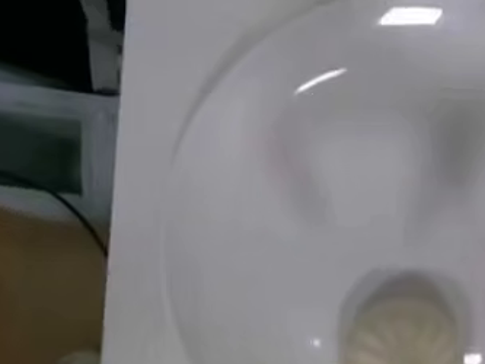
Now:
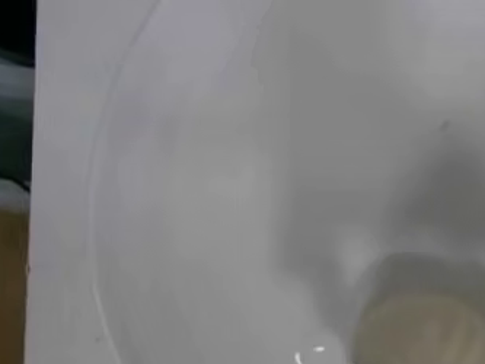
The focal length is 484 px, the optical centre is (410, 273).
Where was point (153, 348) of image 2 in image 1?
[199, 337]
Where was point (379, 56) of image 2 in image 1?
[371, 118]
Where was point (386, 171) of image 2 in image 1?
[375, 204]
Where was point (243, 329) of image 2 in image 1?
[266, 324]
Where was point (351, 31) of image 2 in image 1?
[350, 101]
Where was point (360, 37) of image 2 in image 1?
[356, 105]
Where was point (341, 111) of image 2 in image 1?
[342, 159]
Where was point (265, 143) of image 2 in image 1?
[284, 183]
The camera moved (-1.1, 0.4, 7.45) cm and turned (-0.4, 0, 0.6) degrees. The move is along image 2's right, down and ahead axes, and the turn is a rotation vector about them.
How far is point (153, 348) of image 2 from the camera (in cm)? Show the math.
In image 1: (199, 337)
Lens distortion: small
Corrected for the turn = (199, 337) rotated by (0.4, 0, -0.6) degrees = (200, 336)
Shift in x = 200 - 153 = 47 px
Pixels from centre = 200 - 410 = -210 px
Depth = (focal length * move right - pixels from centre * move ahead) / shift = (484 * (-1.1) - (-210) * 7.45) / 47 = (-532.4 - (-1564.5)) / 47 = 1032.1 / 47 = 22.0 cm
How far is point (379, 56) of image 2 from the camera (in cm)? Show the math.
In image 1: (371, 118)
Lens distortion: small
Corrected for the turn = (371, 118) rotated by (0.4, 0, -0.6) degrees = (369, 115)
Shift in y = 115 - 56 = 59 px
Pixels from centre = 115 - 273 = -158 px
Depth = (focal length * move down - pixels from centre * move ahead) / shift = (484 * 0.4 - (-158) * 7.45) / 59 = (193.6 - (-1177.1)) / 59 = 1370.7 / 59 = 23.2 cm
